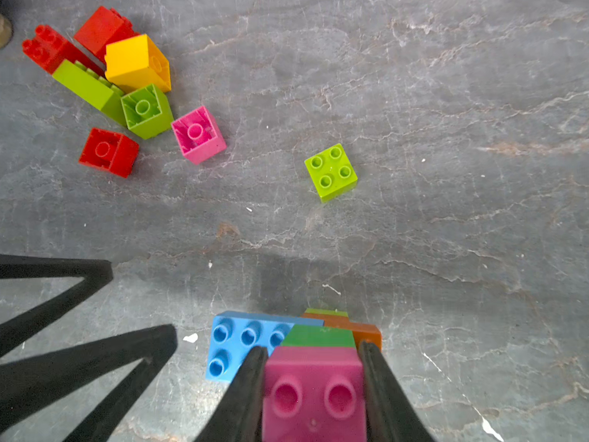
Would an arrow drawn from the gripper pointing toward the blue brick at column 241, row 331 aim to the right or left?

left

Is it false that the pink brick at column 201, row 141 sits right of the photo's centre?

yes

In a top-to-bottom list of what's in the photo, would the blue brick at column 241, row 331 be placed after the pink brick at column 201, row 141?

yes

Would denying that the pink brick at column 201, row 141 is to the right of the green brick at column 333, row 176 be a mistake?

no

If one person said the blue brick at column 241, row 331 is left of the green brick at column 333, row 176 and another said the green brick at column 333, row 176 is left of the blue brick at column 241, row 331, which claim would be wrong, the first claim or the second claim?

the second claim

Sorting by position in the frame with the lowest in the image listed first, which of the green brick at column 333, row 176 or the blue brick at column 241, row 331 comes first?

the blue brick

